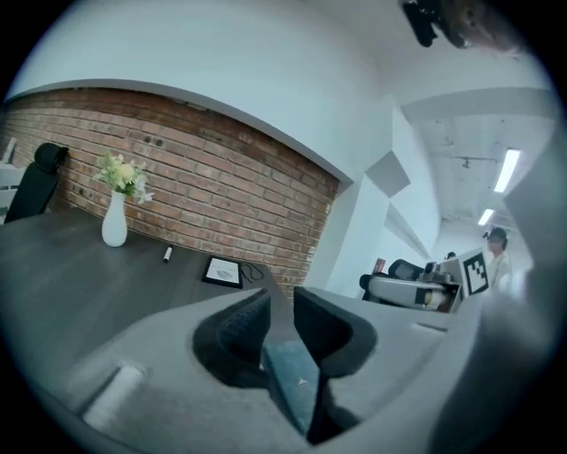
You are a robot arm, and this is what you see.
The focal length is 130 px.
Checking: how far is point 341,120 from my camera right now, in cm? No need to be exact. 65
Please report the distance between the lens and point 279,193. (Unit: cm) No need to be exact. 74
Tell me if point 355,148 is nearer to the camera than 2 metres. yes
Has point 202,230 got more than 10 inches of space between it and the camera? yes
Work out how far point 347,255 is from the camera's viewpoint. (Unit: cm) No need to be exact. 80
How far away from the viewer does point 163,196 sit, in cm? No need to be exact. 51
